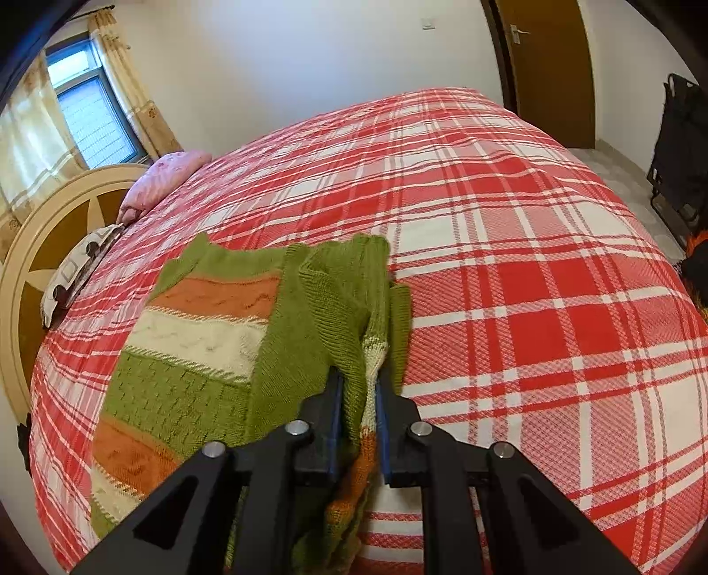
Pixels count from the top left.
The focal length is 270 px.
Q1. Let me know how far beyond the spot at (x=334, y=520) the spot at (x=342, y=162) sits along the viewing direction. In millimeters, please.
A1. 301 mm.

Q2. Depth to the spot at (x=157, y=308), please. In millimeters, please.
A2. 173 mm.

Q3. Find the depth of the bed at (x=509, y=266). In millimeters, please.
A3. 156 mm.

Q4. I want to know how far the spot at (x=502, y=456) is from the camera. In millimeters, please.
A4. 59 mm.

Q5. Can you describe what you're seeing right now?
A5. My gripper is closed around part of a green, orange and cream striped knit garment lying on a bed with a red and white plaid cover, with a window, curtains and a brown door in the background.

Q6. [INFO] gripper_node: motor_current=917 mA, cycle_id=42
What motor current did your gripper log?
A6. 917 mA

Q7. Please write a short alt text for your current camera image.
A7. A black gripper pinching a striped knit garment on a plaid-covered bed.

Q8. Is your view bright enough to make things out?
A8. Yes, the room is well lit and the main items are easy to see.

